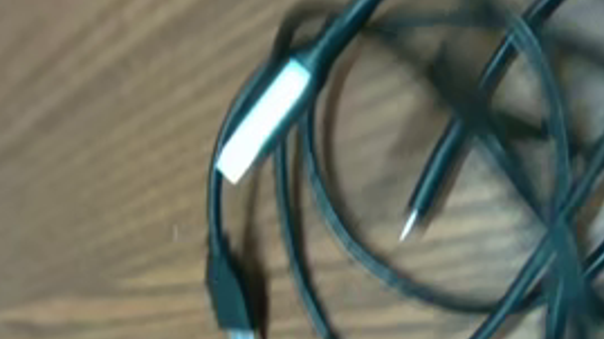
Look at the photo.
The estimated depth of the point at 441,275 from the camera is 8.7 in.
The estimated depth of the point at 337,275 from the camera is 9.5 in.
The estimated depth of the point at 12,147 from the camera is 13.7 in.
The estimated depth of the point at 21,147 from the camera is 13.5 in.
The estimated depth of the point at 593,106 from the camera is 7.7 in.
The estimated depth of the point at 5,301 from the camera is 13.8 in.
